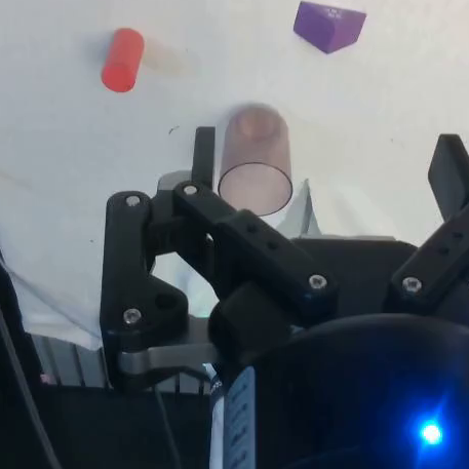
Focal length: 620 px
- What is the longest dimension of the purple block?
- 5.7 centimetres
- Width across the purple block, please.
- 3.5 centimetres
